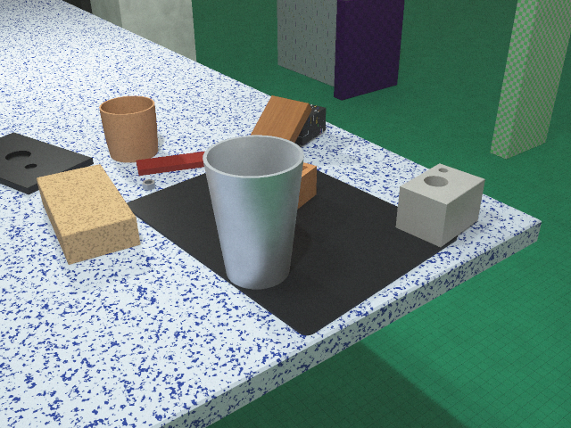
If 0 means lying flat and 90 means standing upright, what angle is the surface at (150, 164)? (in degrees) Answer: 2 degrees
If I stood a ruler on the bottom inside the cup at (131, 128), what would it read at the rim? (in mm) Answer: 54 mm
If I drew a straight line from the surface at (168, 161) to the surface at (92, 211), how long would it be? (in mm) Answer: 163 mm
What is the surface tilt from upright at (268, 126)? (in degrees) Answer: 53 degrees
